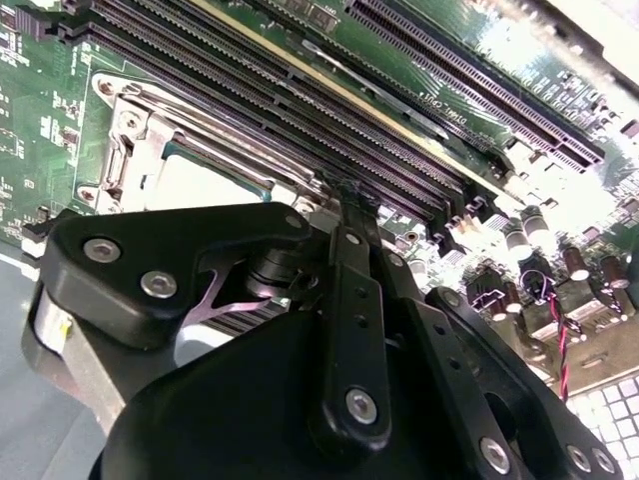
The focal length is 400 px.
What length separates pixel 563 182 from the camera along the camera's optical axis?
13.6 centimetres

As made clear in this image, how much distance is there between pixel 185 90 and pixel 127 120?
0.025 m

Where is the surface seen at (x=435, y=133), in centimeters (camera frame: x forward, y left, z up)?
(11.5, -3.4, 3.0)

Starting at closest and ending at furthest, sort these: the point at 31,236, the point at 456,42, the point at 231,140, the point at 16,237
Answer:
1. the point at 456,42
2. the point at 231,140
3. the point at 31,236
4. the point at 16,237

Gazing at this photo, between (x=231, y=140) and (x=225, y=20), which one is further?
(x=231, y=140)

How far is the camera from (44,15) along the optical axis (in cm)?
10.8

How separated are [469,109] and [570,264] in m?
0.076

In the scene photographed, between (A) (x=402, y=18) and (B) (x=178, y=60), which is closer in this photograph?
(A) (x=402, y=18)

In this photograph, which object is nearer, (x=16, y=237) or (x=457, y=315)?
(x=457, y=315)

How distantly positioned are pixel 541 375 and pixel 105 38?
0.672 ft

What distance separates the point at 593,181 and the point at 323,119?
0.094 meters

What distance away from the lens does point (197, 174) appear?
5.77 inches

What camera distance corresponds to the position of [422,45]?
10.5 cm

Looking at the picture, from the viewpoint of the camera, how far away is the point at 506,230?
0.153 metres

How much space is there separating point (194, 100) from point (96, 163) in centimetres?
5.7

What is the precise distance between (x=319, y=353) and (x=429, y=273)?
0.114m

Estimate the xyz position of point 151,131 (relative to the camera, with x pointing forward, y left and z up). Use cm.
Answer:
(13.8, 5.8, 3.7)

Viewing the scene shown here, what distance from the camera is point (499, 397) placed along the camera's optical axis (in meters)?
0.095

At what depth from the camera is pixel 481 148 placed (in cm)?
12.6

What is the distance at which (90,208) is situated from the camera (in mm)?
173

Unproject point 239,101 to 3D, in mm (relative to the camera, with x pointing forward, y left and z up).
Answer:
(130, 26, 45)

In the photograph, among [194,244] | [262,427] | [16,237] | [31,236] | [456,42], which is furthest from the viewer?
[16,237]

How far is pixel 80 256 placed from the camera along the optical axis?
69 millimetres
